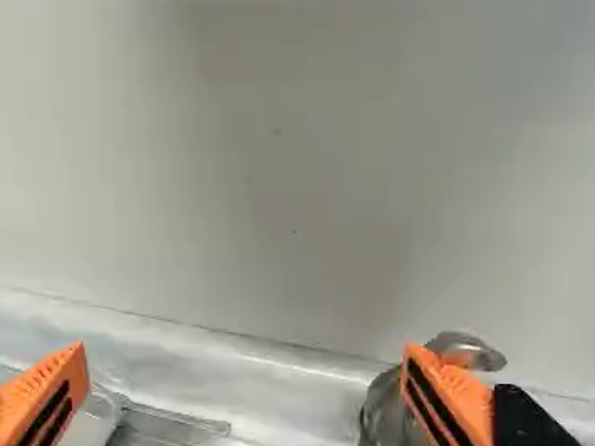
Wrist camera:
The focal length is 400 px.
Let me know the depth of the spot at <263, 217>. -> 29.1 cm
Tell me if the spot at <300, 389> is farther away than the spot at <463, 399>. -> yes
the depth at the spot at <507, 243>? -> 27.2 cm
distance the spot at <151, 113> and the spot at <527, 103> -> 22.0 cm
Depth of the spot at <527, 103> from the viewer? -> 23.1 cm
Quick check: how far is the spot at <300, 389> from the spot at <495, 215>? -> 20.8 cm
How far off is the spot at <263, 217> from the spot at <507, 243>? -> 16.0 cm
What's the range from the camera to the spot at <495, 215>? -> 26.4 cm
